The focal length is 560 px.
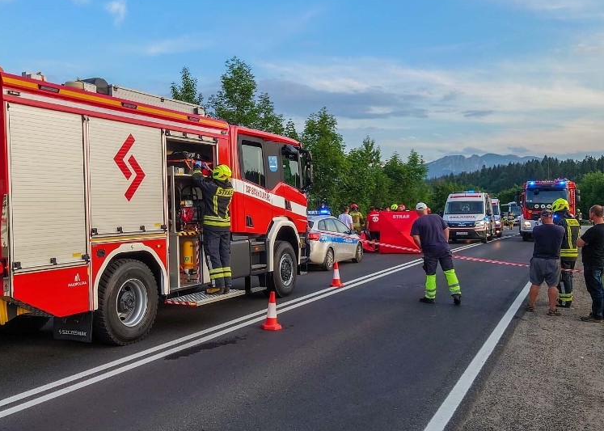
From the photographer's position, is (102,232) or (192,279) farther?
(192,279)

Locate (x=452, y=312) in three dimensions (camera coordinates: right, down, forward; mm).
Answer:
(2466, 1592, 9340)

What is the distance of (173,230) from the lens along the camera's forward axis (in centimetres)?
806

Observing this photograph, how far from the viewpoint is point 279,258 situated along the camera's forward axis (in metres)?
10.6

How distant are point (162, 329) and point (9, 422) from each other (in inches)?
141

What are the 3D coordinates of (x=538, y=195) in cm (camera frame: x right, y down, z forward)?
(1131, -97, 2724)

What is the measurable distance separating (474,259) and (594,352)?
1141 centimetres

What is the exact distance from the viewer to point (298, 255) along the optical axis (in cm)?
1134

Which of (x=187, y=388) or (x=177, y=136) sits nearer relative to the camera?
(x=187, y=388)

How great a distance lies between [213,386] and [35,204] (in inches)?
106

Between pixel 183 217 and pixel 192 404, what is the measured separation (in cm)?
386

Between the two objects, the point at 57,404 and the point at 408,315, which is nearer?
the point at 57,404

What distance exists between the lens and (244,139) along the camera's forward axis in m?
9.92

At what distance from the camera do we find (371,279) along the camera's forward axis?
13.4 meters

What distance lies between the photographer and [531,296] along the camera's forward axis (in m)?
9.34

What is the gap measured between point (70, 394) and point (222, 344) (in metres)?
2.25

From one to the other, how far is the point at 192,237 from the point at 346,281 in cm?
543

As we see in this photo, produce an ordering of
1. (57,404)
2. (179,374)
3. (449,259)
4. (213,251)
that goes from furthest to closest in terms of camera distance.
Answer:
(449,259), (213,251), (179,374), (57,404)

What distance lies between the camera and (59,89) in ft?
20.5

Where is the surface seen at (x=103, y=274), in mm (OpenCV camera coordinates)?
(-2402, 716, 6794)

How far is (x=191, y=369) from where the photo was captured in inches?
240

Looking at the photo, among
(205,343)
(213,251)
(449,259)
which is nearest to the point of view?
(205,343)

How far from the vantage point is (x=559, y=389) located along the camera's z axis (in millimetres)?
5543
